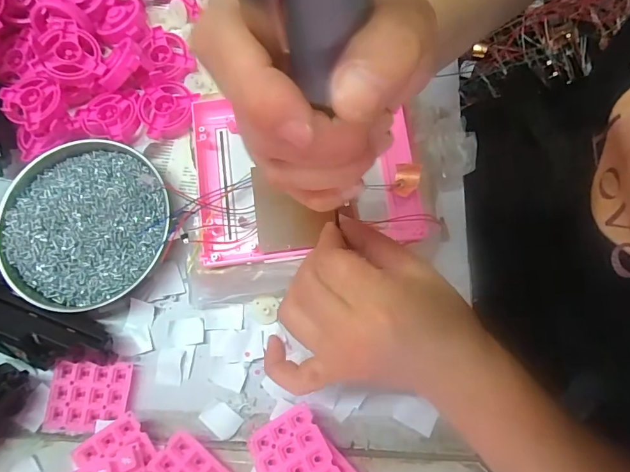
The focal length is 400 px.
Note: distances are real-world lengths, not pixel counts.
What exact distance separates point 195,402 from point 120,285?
10.7 centimetres

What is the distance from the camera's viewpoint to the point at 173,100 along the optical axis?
0.35 meters

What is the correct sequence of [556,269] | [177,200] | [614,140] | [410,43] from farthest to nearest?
[556,269] → [177,200] → [614,140] → [410,43]

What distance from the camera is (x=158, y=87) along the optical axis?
13.75 inches

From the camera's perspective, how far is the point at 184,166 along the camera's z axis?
34.3 cm

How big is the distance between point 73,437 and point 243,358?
13.7 centimetres

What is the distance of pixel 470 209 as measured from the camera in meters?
0.44

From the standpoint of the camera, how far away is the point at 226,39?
0.374 feet

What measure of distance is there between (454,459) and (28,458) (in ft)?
1.00

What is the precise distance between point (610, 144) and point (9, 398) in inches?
16.47

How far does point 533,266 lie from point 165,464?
0.37 metres

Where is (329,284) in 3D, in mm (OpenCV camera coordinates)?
(8, 26, 217)

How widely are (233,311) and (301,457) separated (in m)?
0.12

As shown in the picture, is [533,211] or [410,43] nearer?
[410,43]

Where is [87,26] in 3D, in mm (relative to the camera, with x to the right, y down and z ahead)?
(-198, -183, 347)

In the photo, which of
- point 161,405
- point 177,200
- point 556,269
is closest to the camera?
point 161,405

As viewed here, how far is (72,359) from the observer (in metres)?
0.30

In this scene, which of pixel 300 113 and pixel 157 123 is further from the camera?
pixel 157 123

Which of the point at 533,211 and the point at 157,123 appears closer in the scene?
the point at 157,123

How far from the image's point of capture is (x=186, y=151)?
34.7cm

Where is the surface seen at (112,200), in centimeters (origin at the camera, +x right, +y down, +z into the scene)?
(-16.3, -2.8, 32.2)

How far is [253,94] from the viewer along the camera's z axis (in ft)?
0.38

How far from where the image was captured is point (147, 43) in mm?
358
